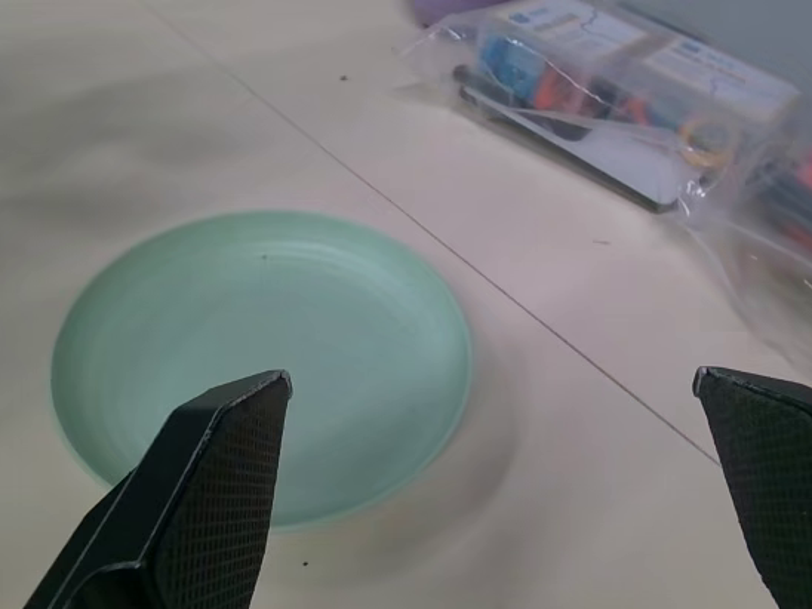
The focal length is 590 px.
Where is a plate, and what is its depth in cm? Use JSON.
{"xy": [260, 357], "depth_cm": 29.7}
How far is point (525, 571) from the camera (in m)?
0.243
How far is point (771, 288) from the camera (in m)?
0.370
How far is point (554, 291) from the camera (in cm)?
37.1
